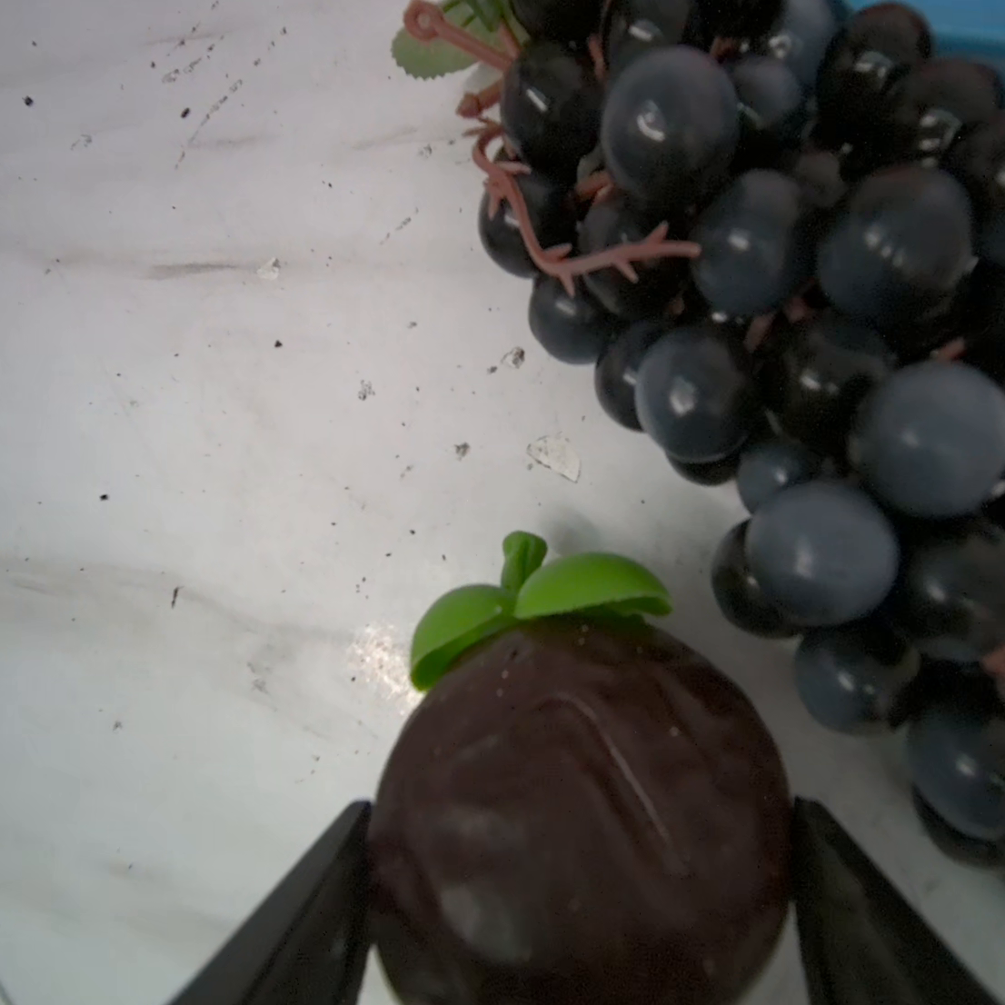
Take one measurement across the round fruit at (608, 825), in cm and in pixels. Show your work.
Physical size ≈ 5.2 cm
Edges: (384, 770), (789, 870)
Apparent size = √((789 - 384)² + (870 - 770)²) = 417 px
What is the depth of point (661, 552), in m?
0.126
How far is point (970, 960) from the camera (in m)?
0.104
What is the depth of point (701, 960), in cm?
6.6
